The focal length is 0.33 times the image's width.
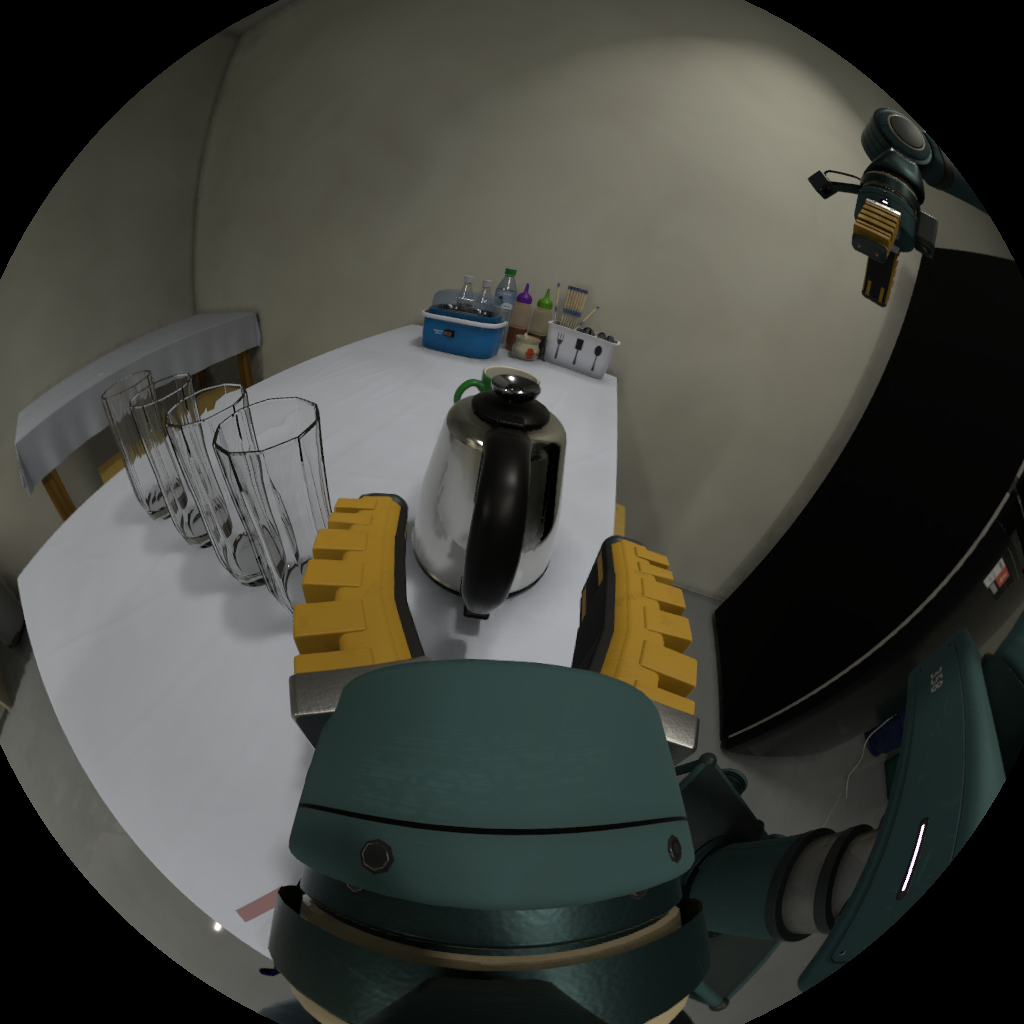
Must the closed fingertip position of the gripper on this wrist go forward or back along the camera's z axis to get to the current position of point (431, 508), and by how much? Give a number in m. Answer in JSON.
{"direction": "forward", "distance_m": 0.132}

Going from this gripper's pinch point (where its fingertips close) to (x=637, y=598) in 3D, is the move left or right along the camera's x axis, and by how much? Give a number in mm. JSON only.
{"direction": "right", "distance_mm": 39}

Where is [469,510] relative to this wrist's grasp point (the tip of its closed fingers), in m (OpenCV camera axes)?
(-0.025, -0.020, 0.114)

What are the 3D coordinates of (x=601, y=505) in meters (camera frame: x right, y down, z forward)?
(0.113, -0.008, 0.417)

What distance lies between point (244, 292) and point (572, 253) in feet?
4.984

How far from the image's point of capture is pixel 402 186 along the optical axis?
2.269 ft

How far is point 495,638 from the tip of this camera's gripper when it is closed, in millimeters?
161

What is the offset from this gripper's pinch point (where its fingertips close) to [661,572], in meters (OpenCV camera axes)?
(0.053, 0.001, -0.014)

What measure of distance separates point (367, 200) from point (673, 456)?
54.94 inches

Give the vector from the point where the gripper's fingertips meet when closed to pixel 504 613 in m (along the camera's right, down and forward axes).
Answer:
(-0.002, 0.066, 0.158)

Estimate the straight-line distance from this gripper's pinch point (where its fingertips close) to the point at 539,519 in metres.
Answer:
0.132

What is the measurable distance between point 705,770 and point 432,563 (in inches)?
21.75

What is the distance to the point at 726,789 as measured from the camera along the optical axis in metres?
0.347

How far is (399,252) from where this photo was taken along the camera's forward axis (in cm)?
84.9

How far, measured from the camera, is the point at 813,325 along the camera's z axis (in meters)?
0.620

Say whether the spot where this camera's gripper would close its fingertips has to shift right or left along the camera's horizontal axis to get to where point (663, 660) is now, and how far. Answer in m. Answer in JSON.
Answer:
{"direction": "right", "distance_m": 0.039}

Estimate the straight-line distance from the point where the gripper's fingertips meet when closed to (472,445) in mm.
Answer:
115

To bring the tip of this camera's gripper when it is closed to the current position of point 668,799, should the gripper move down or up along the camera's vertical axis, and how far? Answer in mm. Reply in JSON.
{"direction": "down", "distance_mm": 20}

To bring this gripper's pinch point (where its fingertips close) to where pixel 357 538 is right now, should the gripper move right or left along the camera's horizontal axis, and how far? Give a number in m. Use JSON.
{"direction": "left", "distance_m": 0.038}

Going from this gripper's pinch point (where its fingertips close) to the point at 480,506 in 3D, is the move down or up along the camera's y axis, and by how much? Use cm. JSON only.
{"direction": "up", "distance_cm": 2.2}
